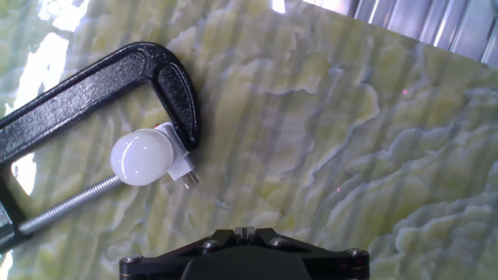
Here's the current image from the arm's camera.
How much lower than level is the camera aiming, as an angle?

83 deg

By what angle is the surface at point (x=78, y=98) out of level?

0 deg

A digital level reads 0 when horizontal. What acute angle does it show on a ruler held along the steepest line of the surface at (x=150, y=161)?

22 deg

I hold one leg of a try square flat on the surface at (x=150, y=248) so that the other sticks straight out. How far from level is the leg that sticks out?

90 deg

